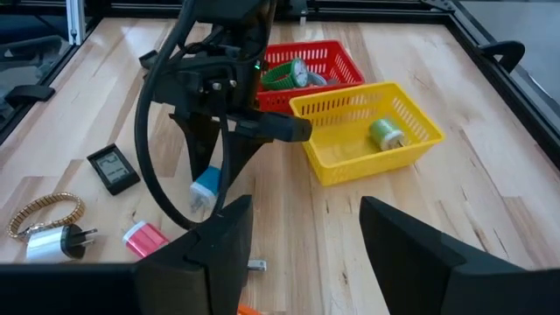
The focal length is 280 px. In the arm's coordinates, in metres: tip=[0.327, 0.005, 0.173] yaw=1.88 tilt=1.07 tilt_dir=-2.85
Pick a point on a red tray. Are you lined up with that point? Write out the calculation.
Red tray: pixel (325, 57)
Where the gripper would land, going straight down: below the image
Offset right in the image ~ 0.068 m
Offset up in the image ~ 0.363 m
Image right, in the arm's axes = (cos(yaw), sin(yaw)) = (cos(1.88), sin(1.88)) = (-0.304, 0.953)
Image up, in the arm's axes = (-sin(yaw), cos(yaw)) = (-0.953, -0.304)
Move = offset right * image right + offset up * image up = 0.068 * (-0.304, 0.953) + 0.363 * (-0.953, -0.304) = (-0.367, -0.046) m
Goal = tip + move = (0.327, 0.005) + (-0.367, -0.046) = (-0.040, -0.041) m
Length of the move = sqrt((-0.367)**2 + (-0.046)**2) = 0.370 m
Lined up (within 0.02 m)? 0.370 >= 0.02, so no
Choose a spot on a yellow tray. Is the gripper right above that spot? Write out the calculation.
Yellow tray: pixel (359, 105)
Where the gripper would land, going straight down: below the image
Offset right in the image ~ 0.102 m
Offset up in the image ~ 0.249 m
Image right, in the arm's axes = (cos(yaw), sin(yaw)) = (cos(1.88), sin(1.88)) = (-0.304, 0.953)
Image up, in the arm's axes = (-sin(yaw), cos(yaw)) = (-0.953, -0.304)
Move = offset right * image right + offset up * image up = 0.102 * (-0.304, 0.953) + 0.249 * (-0.953, -0.304) = (-0.268, 0.022) m
Goal = tip + move = (0.327, 0.005) + (-0.268, 0.022) = (0.059, 0.027) m
Length of the move = sqrt((-0.268)**2 + 0.022**2) = 0.269 m
Lined up (within 0.02 m)? 0.269 >= 0.02, so no
